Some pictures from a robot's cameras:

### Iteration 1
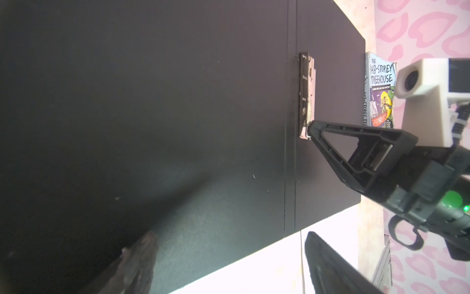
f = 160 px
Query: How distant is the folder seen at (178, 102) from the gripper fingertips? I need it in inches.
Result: 3.4 inches.

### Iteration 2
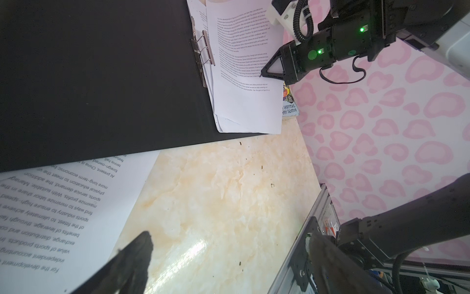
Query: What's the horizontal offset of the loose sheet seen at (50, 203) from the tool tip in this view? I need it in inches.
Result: 6.2 inches left.
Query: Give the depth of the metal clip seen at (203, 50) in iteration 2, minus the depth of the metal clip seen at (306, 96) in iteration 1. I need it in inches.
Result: 5.4 inches.
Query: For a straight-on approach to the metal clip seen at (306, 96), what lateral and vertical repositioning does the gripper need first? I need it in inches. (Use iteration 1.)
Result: 3.8 inches right, 1.9 inches up.

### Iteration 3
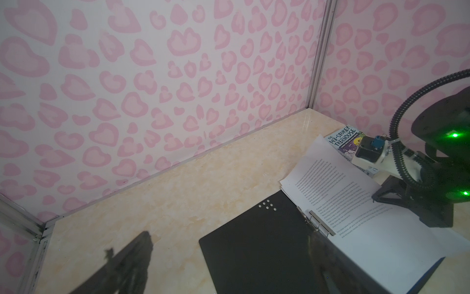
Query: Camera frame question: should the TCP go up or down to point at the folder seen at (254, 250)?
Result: Down.
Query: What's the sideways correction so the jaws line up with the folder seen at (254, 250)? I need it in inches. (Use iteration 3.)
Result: 2.6 inches right.
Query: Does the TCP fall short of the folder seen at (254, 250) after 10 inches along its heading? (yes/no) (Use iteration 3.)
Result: No.
